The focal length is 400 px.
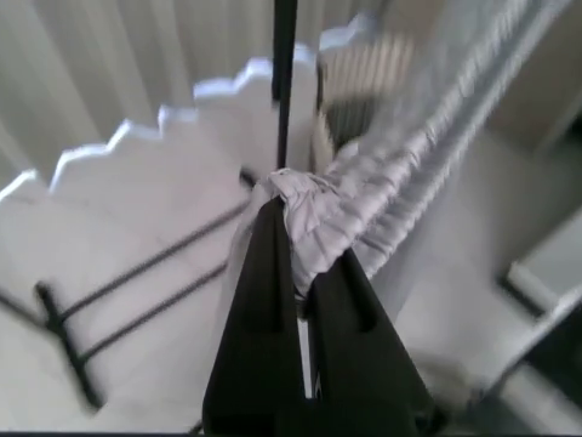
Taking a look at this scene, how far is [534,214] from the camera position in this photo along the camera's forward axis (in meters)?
1.357

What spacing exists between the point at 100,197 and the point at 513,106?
4.892 ft

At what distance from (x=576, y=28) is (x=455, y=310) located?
91.9 cm

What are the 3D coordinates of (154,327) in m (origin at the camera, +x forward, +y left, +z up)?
(1.059, 0.379, -0.302)

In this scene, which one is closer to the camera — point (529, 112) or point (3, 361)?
point (3, 361)

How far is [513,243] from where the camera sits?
4.223 feet

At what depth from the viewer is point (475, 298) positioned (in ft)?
3.855

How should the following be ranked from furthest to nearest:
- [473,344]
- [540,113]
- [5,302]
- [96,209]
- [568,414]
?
[540,113], [96,209], [473,344], [5,302], [568,414]

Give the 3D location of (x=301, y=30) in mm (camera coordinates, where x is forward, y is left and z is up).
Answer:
(1626, -40, 775)

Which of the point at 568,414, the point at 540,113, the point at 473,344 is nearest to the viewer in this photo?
the point at 568,414

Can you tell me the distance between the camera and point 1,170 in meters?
1.214

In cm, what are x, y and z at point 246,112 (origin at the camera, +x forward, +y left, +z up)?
(155.3, 17.7, 42.2)

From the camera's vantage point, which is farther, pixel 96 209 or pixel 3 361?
pixel 96 209

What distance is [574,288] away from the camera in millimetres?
1086

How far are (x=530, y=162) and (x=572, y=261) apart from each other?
0.543 meters

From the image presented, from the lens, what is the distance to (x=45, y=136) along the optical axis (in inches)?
48.52

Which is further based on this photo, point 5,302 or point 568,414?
point 5,302

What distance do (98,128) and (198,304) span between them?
738mm

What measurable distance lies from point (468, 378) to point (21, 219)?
142.3 centimetres

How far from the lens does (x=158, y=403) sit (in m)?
0.957

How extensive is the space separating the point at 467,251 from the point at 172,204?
952 millimetres

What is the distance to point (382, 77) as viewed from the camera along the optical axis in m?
1.161

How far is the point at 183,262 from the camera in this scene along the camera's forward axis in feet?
3.839
